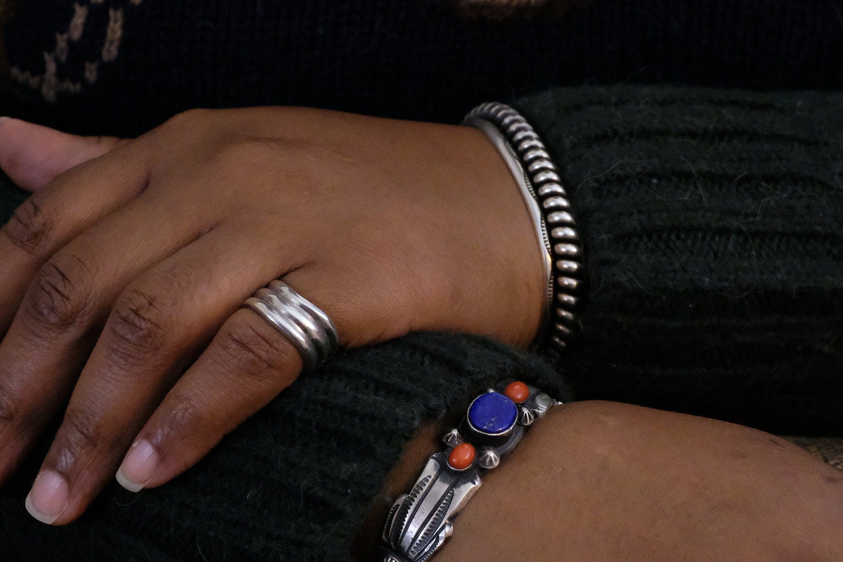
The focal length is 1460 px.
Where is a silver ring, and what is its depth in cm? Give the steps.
Position in the image: (297, 321)
Endpoints: (260, 288), (331, 354)
Span in pixels = sqrt((331 - 260)^2 + (354 - 288)^2) = 97 px
Actual span: about 2.2 cm
Depth = focal length * actual span / span in pixels = 1460 * 2.2 / 97 = 33.1 cm
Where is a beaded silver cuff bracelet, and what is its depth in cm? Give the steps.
Position in the image: (543, 216)
Endpoints: (507, 106), (565, 348)
Span in pixels = sqrt((565 - 507)^2 + (348 - 106)^2) = 249 px
Actual span: about 6.4 cm
Depth = focal length * actual span / span in pixels = 1460 * 6.4 / 249 = 37.5 cm
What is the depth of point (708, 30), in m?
0.434
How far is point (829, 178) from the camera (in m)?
0.386
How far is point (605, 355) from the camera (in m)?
0.374
